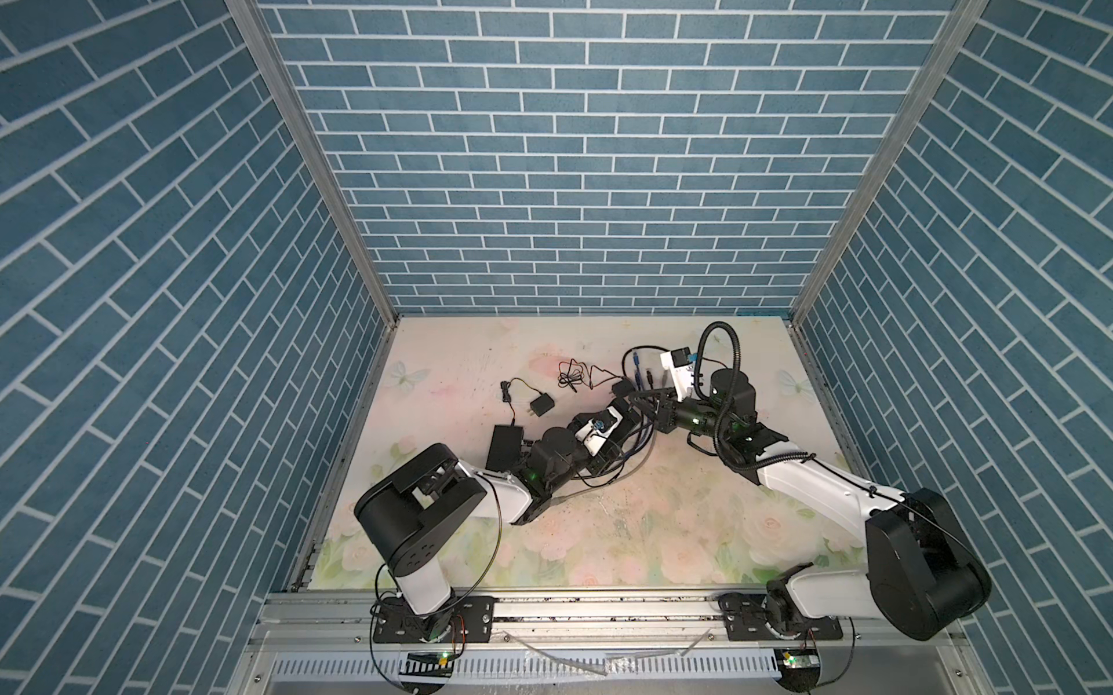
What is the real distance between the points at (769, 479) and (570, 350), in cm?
65.3
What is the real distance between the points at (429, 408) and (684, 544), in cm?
65.6
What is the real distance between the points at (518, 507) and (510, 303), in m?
0.725
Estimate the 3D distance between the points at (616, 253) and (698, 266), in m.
0.226
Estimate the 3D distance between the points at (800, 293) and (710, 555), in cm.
78.7
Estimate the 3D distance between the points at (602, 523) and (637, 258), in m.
0.663
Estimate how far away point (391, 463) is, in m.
0.952
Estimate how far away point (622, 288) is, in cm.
120.5
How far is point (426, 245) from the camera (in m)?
1.096
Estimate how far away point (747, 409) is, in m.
0.661
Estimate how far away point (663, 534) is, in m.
0.853
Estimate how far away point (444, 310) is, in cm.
127.4
